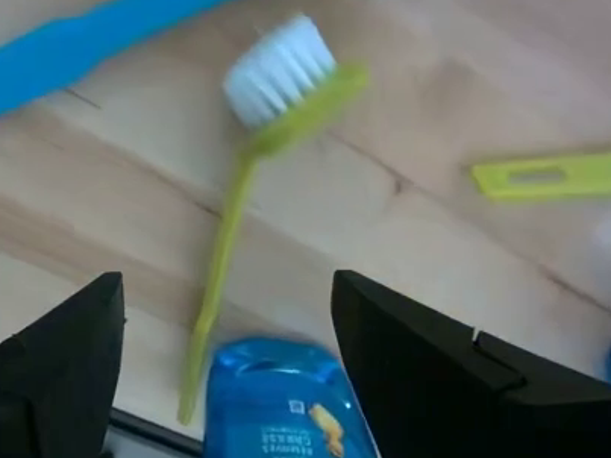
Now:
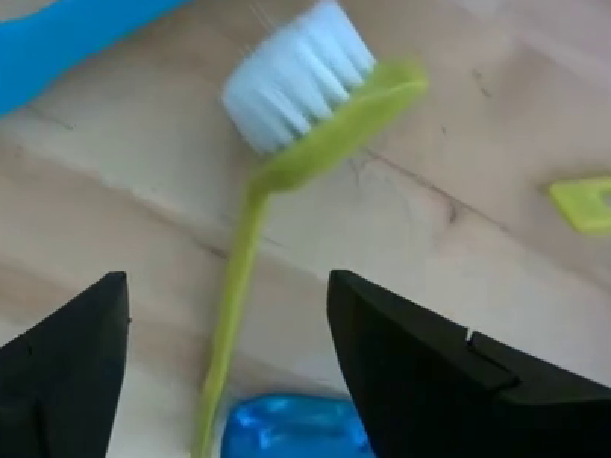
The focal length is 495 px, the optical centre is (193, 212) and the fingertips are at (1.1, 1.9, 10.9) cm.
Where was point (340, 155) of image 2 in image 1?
[308, 132]
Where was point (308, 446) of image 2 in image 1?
[282, 378]
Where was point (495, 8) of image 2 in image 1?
[426, 28]
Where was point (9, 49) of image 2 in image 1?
[60, 41]
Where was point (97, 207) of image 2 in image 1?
[115, 170]
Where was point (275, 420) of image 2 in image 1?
[254, 360]
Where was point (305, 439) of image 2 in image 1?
[280, 373]
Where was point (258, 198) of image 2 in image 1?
[247, 163]
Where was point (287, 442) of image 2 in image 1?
[264, 375]
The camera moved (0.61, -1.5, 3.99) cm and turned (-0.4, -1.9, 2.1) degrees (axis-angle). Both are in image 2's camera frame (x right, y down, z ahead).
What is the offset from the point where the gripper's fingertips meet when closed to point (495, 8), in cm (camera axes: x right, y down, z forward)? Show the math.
In image 1: (426, 28)
Lens distortion: small
With the camera's turn undone = (426, 28) rotated by (0.4, 1.9, -2.1) degrees = (440, 12)
Disparity in x = 440 - 495 = -55 px
Pixels from centre = 440 - 193 = 247 px
Depth = (focal length * move right - pixels from centre * move ahead) / disparity = (495 * 0.61 - 247 * 3.99) / (-55) = (301.95 - 985.53) / (-55) = -683.58 / (-55) = 12.4 cm
Right of the camera: about 7.7 cm
Down from the camera: about -5.2 cm
From the fingertips = (right, down, depth) - fingertips = (7.7, -5.2, 12.4) - (1.1, 1.9, 10.9) = (6.6, -7.1, 1.5) cm
Between the fingers? no
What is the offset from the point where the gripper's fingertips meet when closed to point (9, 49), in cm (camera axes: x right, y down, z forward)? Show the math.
In image 1: (60, 41)
Lens distortion: small
With the camera's turn undone = (60, 41) rotated by (0.4, 1.9, -2.1) degrees = (71, 43)
Disparity in x = 71 - 9 = 62 px
Pixels from centre = 71 - 193 = -122 px
Depth = (focal length * move right - pixels from centre * move ahead) / disparity = (495 * 0.61 - (-122) * 3.99) / 62 = (301.95 - (-486.78)) / 62 = 788.73 / 62 = 12.7 cm
Right of the camera = (x - centre x) * depth / focal length = (9 - 193) * 12.7 / 495 = -4.7 cm
Down from the camera = (y - centre y) * depth / focal length = (49 - 212) * 12.7 / 495 = -4.2 cm
From the fingertips = (right, down, depth) - fingertips = (-4.7, -4.2, 12.7) - (1.1, 1.9, 10.9) = (-5.8, -6.1, 1.8) cm
Between the fingers? no
